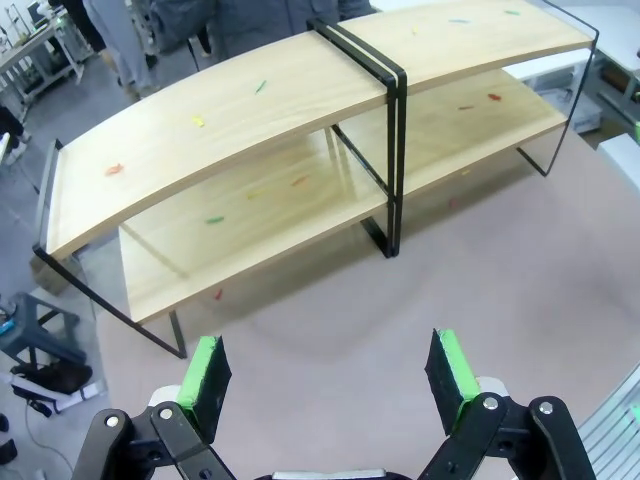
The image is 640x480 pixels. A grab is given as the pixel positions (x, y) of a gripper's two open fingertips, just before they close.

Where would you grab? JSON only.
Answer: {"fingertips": [[339, 63], [385, 53]]}

